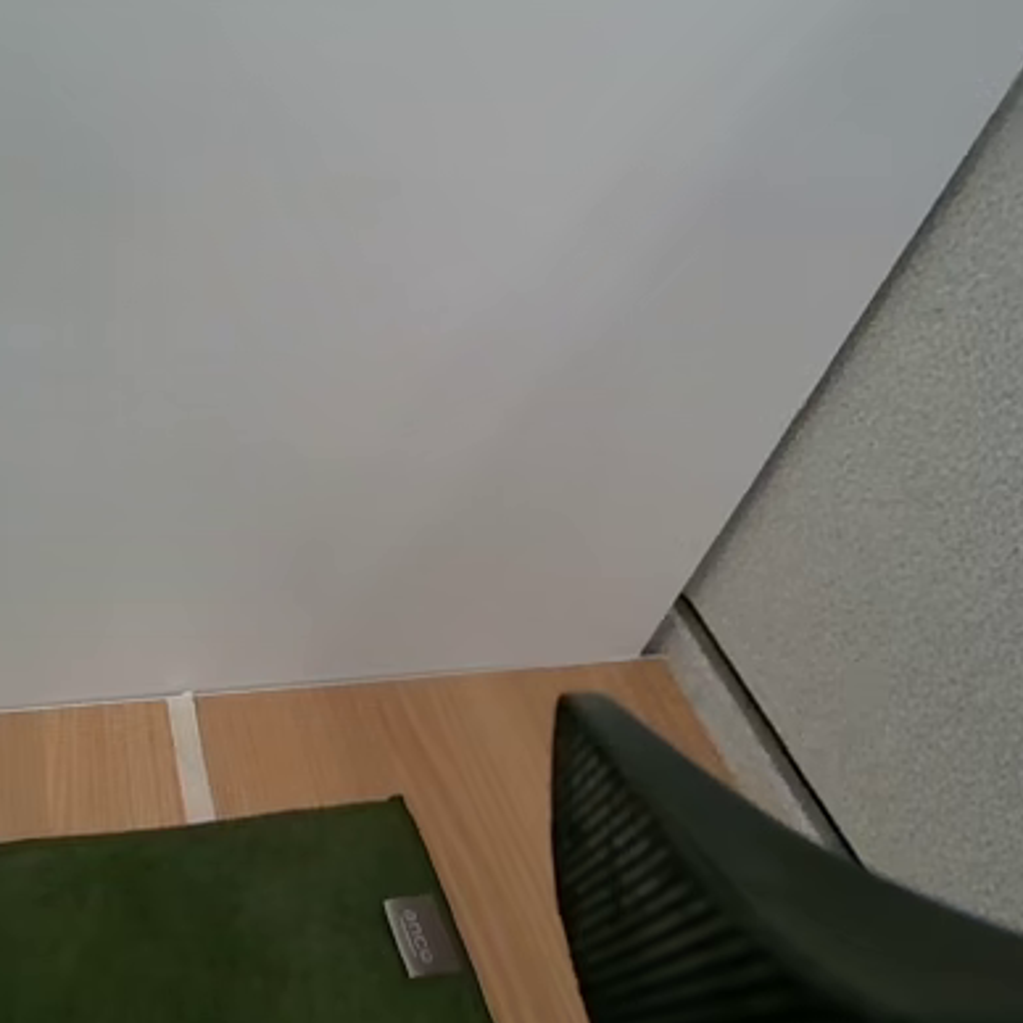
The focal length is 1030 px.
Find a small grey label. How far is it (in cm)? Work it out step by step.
Position in the image: (420, 932)
Edges: (407, 897), (438, 973)
Size in pixels = √((438 - 407)² + (973 - 897)²) = 82 px
Real size ≈ 3.1 cm
Distance from the camera = focal length · real size / size in pixels = 1030 · 3.1 / 82 = 38.9 cm
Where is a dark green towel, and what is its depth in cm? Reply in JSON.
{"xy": [222, 950], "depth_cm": 39.0}
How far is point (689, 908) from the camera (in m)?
0.074
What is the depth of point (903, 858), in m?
0.441
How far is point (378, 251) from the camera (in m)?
0.325
